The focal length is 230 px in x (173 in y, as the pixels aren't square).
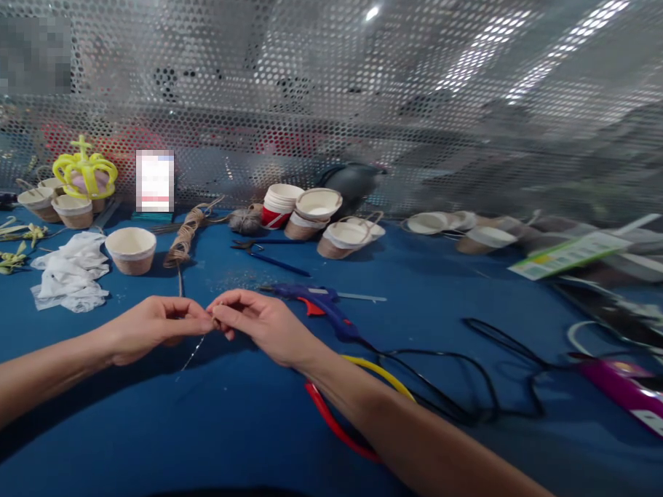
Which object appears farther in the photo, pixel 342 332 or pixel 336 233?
pixel 336 233

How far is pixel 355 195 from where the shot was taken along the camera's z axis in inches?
21.84

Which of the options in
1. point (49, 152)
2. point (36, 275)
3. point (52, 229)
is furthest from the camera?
point (49, 152)

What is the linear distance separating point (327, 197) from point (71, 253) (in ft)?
1.658

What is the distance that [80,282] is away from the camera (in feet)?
0.688

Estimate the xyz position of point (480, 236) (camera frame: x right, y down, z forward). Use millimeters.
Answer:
(277, -36, 751)

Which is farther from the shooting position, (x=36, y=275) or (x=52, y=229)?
(x=52, y=229)

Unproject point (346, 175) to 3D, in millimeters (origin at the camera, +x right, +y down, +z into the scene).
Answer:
(27, -185, 526)

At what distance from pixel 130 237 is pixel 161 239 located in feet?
0.331

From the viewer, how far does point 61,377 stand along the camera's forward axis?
110 millimetres

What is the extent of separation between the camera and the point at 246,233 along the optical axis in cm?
47.9

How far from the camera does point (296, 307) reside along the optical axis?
38.8 cm

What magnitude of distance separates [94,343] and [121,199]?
1.557 ft

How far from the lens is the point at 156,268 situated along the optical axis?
12.29 inches

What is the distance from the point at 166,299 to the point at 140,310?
3.0 centimetres

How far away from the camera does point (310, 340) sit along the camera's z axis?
239 mm

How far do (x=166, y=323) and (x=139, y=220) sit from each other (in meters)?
0.357

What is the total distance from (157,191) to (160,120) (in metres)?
0.209

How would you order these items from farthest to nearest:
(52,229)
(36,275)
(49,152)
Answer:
(49,152)
(52,229)
(36,275)

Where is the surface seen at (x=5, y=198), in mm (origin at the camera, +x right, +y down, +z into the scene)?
(-613, -142, 222)

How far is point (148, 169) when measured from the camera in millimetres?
357

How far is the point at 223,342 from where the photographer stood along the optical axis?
0.277m
